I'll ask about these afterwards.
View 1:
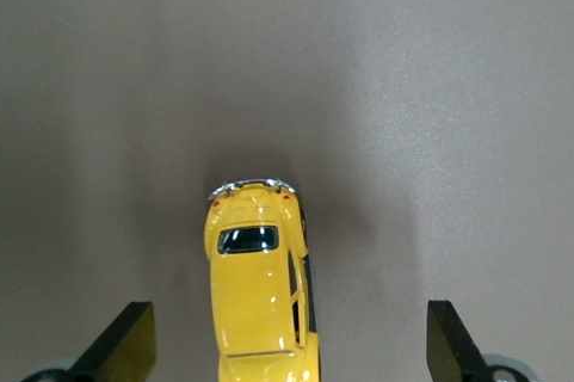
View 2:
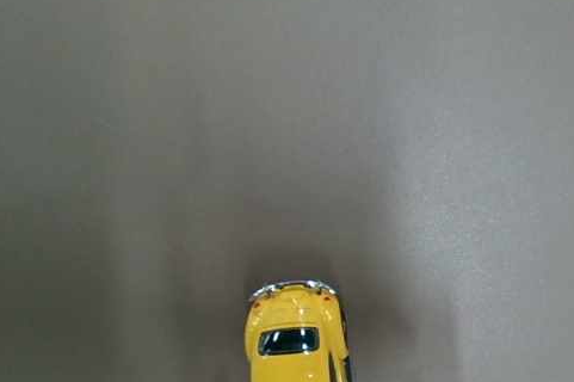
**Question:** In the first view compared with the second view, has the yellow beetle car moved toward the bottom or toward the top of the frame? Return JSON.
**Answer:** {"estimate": "toward the top"}

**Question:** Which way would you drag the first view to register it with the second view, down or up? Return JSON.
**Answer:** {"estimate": "down"}

